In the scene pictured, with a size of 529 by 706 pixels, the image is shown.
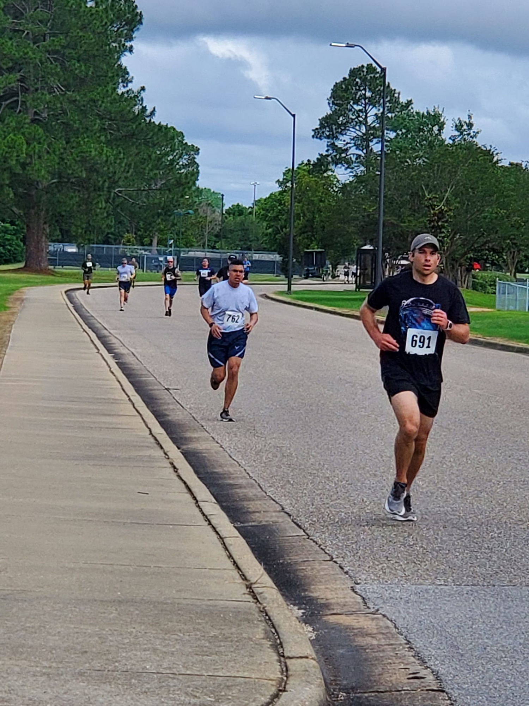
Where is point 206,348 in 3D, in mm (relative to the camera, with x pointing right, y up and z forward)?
(-1125, 92, 22906)

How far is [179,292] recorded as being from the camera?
193 ft

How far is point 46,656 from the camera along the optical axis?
4.86 metres

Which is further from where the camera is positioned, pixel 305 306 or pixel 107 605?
pixel 305 306

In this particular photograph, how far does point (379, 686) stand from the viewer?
4.95 m

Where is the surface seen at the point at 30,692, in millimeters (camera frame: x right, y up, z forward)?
(-873, -1266, 4414)

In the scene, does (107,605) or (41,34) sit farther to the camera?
(41,34)

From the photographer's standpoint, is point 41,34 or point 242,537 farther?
point 41,34

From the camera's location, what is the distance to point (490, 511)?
855 centimetres

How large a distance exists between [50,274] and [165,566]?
216 feet

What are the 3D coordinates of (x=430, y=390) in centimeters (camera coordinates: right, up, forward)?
(112, -25, 798)

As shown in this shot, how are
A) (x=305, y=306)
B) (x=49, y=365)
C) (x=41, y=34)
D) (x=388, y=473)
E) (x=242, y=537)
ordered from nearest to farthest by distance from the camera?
(x=242, y=537) < (x=388, y=473) < (x=49, y=365) < (x=305, y=306) < (x=41, y=34)

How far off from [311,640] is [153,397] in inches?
394

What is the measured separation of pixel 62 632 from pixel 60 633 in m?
0.02

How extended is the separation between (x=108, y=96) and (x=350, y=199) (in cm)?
1592

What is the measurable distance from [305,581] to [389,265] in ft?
235

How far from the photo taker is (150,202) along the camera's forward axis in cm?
7375

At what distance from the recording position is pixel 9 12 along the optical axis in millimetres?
67875

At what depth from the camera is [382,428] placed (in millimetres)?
12914

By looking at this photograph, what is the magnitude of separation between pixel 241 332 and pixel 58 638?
335 inches

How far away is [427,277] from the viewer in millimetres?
7945

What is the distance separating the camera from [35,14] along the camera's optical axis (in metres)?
65.5

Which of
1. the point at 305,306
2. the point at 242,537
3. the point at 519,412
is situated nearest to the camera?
the point at 242,537
